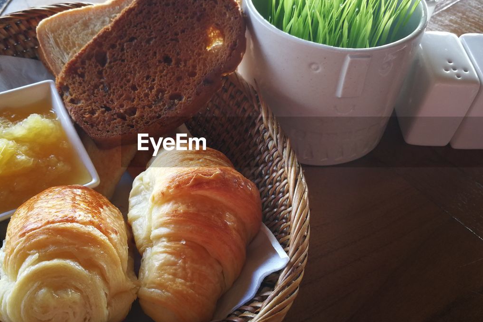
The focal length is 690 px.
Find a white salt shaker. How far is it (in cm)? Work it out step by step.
Pixel: (436, 90)
Edge pixels: (422, 144), (452, 34)
Apparent size = sqrt((452 - 422)^2 + (144 - 34)^2) = 114 px
True size: about 6.1 cm
Depth = focal length * true size / apparent size = 690 * 6.1 / 114 = 36.9 cm
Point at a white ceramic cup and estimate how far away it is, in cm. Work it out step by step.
Pixel: (326, 83)
Edge pixels: (247, 46), (390, 114)
Apparent size = sqrt((390 - 247)^2 + (114 - 46)^2) = 158 px
True size: about 8.0 cm
Depth = focal length * true size / apparent size = 690 * 8.0 / 158 = 34.9 cm
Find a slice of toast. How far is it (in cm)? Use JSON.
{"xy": [97, 18], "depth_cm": 40.4}
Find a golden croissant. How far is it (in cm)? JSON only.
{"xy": [190, 234], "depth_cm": 30.6}
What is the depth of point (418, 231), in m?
0.347
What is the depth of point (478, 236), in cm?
34.5
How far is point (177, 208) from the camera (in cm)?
31.0
